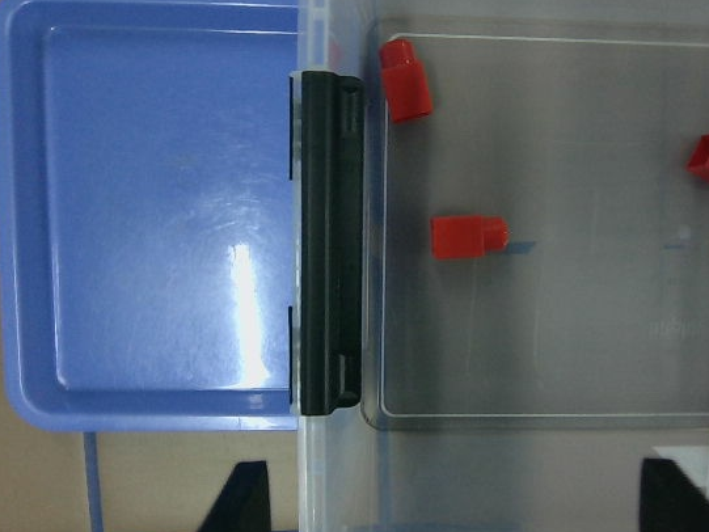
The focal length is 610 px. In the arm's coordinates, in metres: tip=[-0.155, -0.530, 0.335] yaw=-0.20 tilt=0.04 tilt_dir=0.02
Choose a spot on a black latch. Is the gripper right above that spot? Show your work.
Black latch: pixel (333, 97)
Going straight down, the gripper lands at: (408, 279)
Offset right in the image ≈ -0.044 m
Offset up in the image ≈ 0.120 m
Image right, in the arm's axes = (cos(yaw), sin(yaw)) = (cos(-0.20), sin(-0.20)) = (0.980, -0.199)
Image up, in the arm's axes = (-sin(yaw), cos(yaw)) = (0.199, 0.980)
Move = offset right · image right + offset up · image up = -0.044 · (0.980, -0.199) + 0.120 · (0.199, 0.980) = (-0.019, 0.126) m
Goal = tip + move = (-0.155, -0.530) + (-0.019, 0.126) = (-0.174, -0.404) m
Length of the move = √((-0.019)² + 0.126²) = 0.127 m
Lined up (within 0.02 m)? 0.127 ≥ 0.02, so no
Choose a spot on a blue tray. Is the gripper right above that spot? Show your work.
Blue tray: pixel (143, 186)
Going straight down, the gripper lands at: (408, 279)
Offset right in the image ≈ -0.207 m
Offset up in the image ≈ 0.077 m
Image right, in the arm's axes = (cos(yaw), sin(yaw)) = (cos(-0.20), sin(-0.20)) = (0.980, -0.199)
Image up, in the arm's axes = (-sin(yaw), cos(yaw)) = (0.199, 0.980)
Move = offset right · image right + offset up · image up = -0.207 · (0.980, -0.199) + 0.077 · (0.199, 0.980) = (-0.188, 0.117) m
Goal = tip + move = (-0.155, -0.530) + (-0.188, 0.117) = (-0.343, -0.413) m
Length of the move = √((-0.188)² + 0.117²) = 0.221 m
Lined up (within 0.02 m)? 0.221 ≥ 0.02, so no
